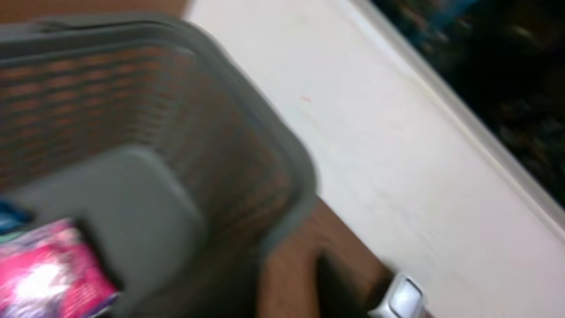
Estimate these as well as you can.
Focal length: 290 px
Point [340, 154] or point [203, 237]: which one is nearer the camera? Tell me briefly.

Should be point [203, 237].

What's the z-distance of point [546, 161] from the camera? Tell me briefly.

Maybe 563 mm.

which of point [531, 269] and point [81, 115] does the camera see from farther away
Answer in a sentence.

It would be point [531, 269].

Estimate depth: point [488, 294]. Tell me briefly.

Roughly 620 mm from the viewpoint.

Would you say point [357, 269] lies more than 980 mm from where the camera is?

No

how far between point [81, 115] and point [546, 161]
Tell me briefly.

Somewhere around 813 mm.

